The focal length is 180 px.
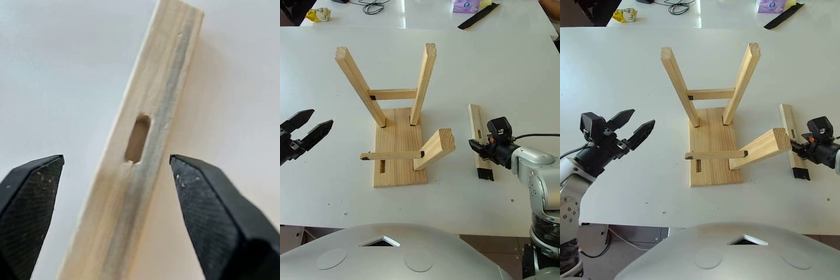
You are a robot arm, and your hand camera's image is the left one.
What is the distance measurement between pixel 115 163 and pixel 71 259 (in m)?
0.054

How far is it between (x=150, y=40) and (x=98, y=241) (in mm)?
129

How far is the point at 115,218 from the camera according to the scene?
9.4 cm

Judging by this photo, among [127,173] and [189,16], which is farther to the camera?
[189,16]

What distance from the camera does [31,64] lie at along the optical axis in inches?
5.24

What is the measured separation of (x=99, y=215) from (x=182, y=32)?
13.2 centimetres

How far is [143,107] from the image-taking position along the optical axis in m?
0.113

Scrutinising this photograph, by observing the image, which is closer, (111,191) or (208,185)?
(208,185)

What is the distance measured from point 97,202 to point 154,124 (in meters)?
0.057

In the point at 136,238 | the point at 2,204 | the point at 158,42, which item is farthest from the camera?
the point at 158,42

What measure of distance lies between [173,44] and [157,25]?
0.69 inches

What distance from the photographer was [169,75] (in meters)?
0.121

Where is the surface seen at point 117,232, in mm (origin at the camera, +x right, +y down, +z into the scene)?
(-12, 50, 93)

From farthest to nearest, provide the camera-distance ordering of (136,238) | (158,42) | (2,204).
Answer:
(158,42), (136,238), (2,204)

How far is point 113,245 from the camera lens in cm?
9.1

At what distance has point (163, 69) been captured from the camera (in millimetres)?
121

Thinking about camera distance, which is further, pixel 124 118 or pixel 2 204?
pixel 124 118

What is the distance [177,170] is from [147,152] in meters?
0.021

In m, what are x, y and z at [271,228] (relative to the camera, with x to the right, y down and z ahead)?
(0.039, 0.026, 0.055)

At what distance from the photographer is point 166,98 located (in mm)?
117

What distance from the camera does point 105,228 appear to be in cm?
9.2

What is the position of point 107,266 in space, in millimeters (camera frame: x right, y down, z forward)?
(-17, 66, 88)

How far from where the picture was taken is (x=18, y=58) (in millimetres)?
134
